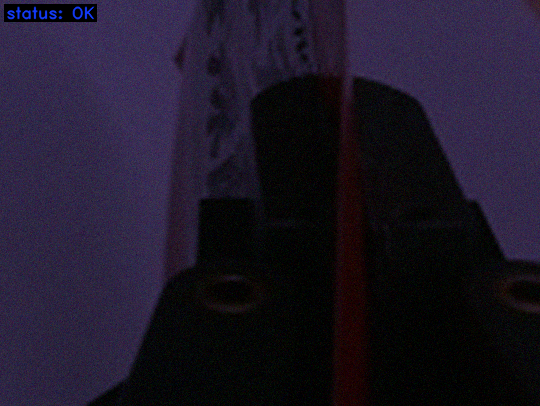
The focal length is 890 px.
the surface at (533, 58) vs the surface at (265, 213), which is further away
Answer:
The surface at (533, 58).
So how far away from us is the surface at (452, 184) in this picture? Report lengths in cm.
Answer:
8.6 centimetres.
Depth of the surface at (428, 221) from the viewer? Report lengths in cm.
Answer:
8.0 centimetres.
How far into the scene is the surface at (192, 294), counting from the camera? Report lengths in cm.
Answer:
7.3 centimetres.
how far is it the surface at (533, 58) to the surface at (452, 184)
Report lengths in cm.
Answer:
35.9 centimetres.
